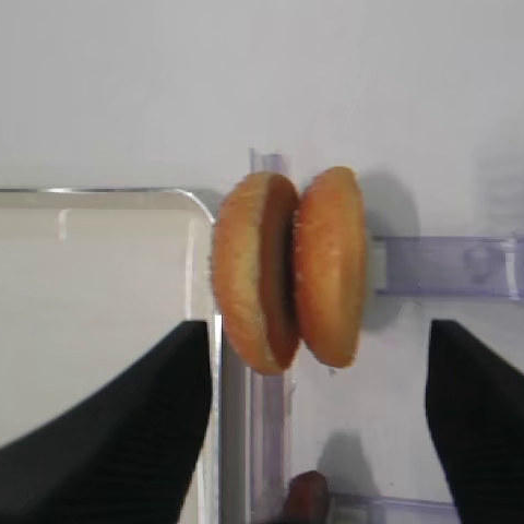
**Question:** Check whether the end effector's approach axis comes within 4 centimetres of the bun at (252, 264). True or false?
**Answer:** true

